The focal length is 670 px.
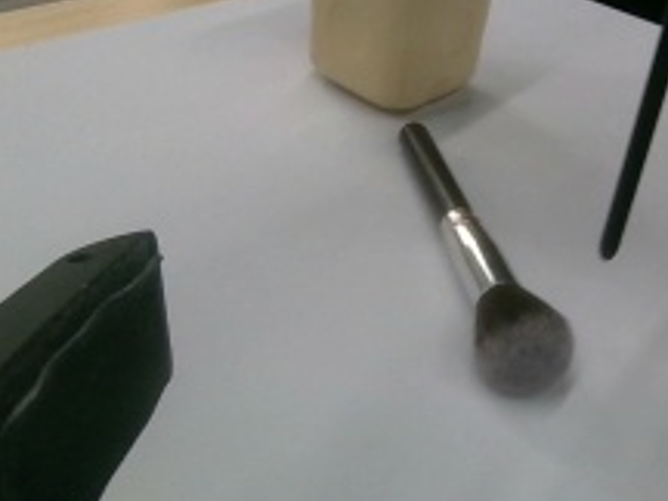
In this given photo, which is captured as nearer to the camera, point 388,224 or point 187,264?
point 187,264

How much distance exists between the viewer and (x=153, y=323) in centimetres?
9.2

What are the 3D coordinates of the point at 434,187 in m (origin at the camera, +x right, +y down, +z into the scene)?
(0.046, -0.029, 0.302)

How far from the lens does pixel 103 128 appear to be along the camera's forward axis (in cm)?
34.4

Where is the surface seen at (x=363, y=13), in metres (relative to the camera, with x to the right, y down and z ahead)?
(0.016, -0.122, 0.341)

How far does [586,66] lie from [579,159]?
0.122 metres

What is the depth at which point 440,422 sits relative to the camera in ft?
0.735

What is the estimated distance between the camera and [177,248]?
281 millimetres

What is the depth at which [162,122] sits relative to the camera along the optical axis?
1.157ft

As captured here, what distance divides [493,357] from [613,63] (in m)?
0.312

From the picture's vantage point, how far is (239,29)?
1.453 feet

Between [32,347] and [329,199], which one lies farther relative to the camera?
[329,199]

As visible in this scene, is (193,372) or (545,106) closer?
(193,372)

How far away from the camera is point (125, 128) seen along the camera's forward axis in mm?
346

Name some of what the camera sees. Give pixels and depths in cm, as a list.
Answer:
- makeup brush [483,264]: 25.7 cm

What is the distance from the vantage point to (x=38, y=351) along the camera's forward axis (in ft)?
0.231

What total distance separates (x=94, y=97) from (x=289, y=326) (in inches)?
7.55

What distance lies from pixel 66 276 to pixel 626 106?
393 mm
